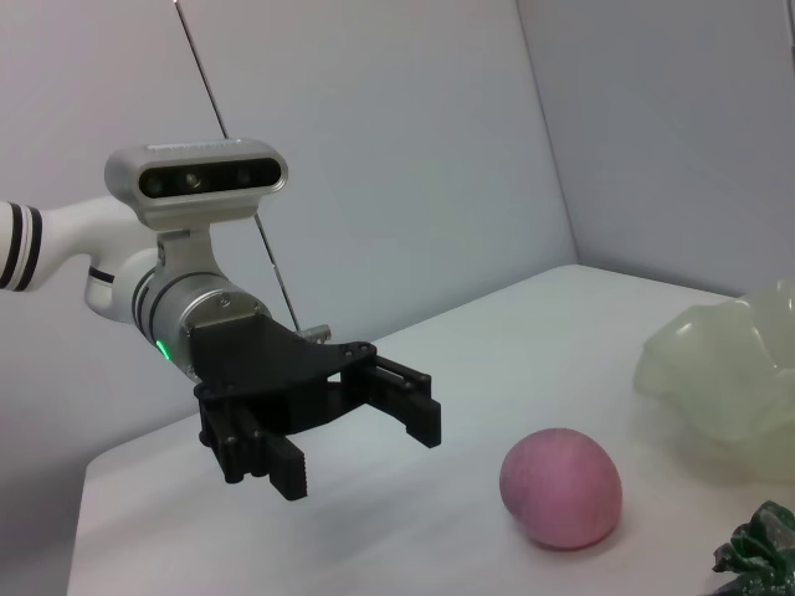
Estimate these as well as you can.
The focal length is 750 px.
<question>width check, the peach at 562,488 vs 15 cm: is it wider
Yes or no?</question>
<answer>No</answer>
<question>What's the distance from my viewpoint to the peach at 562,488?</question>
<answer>It's 40.1 cm away.</answer>
